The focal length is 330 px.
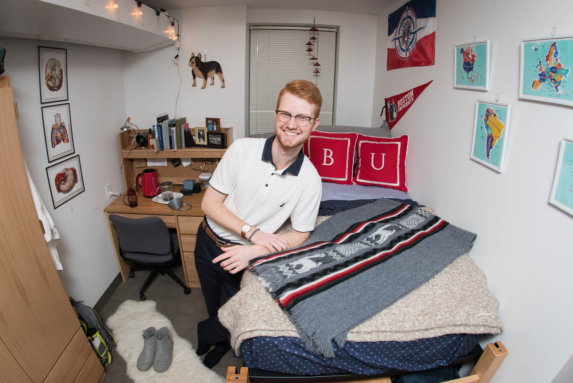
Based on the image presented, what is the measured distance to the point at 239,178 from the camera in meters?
1.55

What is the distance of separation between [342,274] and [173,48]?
248cm

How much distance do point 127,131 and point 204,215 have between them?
1.13 metres

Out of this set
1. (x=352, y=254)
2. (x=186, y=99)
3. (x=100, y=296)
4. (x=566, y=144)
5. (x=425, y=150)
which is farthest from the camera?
(x=186, y=99)

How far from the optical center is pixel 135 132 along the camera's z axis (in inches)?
115

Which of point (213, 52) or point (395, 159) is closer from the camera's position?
point (395, 159)

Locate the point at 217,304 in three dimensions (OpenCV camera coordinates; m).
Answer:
(-0.41, 0.67, 1.95)

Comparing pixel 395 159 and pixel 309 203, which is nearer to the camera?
pixel 309 203

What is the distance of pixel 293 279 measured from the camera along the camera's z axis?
1281 mm

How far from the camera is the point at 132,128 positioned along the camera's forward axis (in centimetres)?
296

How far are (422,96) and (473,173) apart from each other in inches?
28.8

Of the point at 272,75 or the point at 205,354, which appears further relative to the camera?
the point at 272,75

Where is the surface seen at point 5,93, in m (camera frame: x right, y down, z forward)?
(-1.09, -0.38, 1.27)

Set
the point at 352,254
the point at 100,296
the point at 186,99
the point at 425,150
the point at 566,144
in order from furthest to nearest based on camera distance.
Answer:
the point at 186,99 → the point at 100,296 → the point at 425,150 → the point at 352,254 → the point at 566,144

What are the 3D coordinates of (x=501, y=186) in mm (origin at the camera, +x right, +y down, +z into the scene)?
(923, -21, 1411)

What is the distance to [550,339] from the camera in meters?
1.12

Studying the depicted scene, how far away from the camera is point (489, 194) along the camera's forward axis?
149 centimetres

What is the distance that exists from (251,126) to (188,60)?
81 cm

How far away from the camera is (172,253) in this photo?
2512mm

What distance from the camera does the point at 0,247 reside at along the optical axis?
1.29 metres

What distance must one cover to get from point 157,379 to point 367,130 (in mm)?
2238

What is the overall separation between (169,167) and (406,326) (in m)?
2.49

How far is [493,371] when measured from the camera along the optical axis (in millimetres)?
1276
